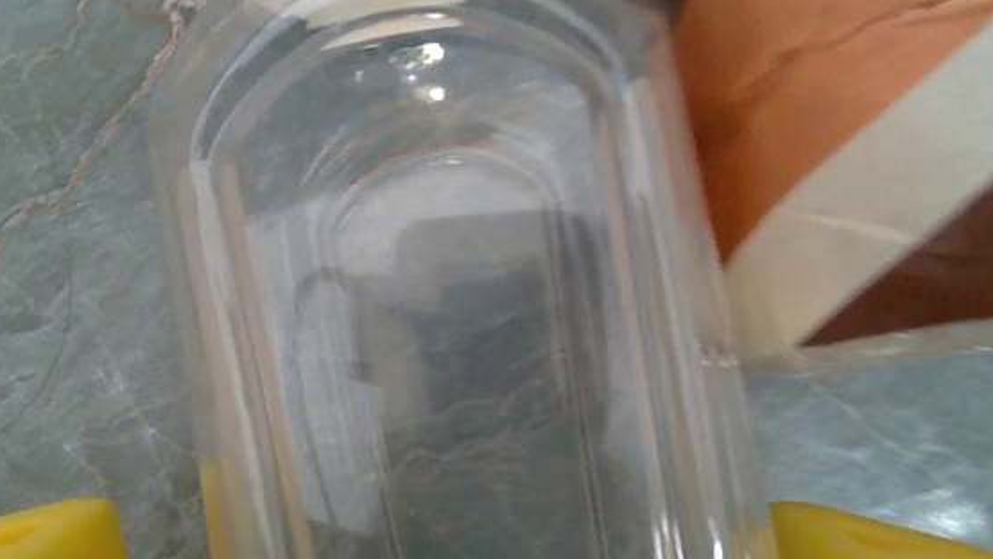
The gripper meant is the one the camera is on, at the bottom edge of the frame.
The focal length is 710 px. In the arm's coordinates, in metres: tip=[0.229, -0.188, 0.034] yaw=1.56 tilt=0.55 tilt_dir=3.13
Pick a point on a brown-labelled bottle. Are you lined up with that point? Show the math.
Brown-labelled bottle: at (830, 40)
Where the gripper would land: (437, 496)
Offset right in the picture ~ 0.039 m
Offset up in the picture ~ 0.054 m
Picture right, in the arm's axes = (cos(yaw), sin(yaw)) = (cos(1.56), sin(1.56)) = (0.011, 1.000)
Picture up, in the arm's axes = (-sin(yaw), cos(yaw)) = (-1.000, 0.011)
Move = offset right * picture right + offset up * picture up = 0.039 * (0.011, 1.000) + 0.054 * (-1.000, 0.011) = (-0.054, 0.040) m
Goal = tip + move = (0.229, -0.188) + (-0.054, 0.040) = (0.175, -0.148) m
Length of the move = sqrt((-0.054)**2 + 0.040**2) = 0.067 m
Lined up (within 0.02 m)? 0.067 >= 0.02, so no
